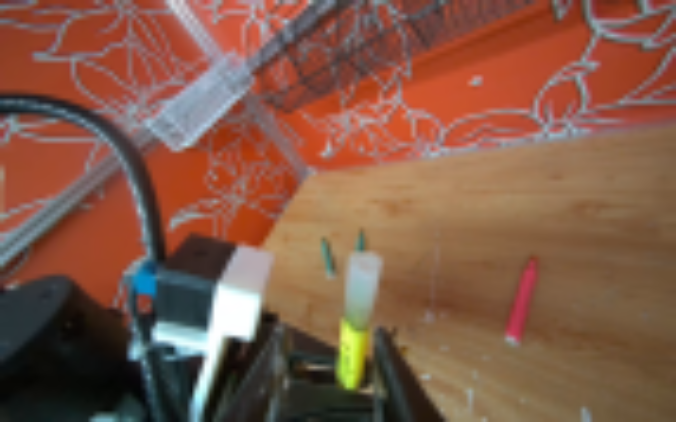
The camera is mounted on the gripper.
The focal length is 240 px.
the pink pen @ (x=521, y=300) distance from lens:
12.1 inches
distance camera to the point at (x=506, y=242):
14.7 inches
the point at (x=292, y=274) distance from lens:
24.0 inches
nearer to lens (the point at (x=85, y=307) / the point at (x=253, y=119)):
the point at (x=85, y=307)
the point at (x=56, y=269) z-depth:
19.3 inches
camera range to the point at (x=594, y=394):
9.4 inches
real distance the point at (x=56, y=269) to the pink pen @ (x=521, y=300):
33.0 inches
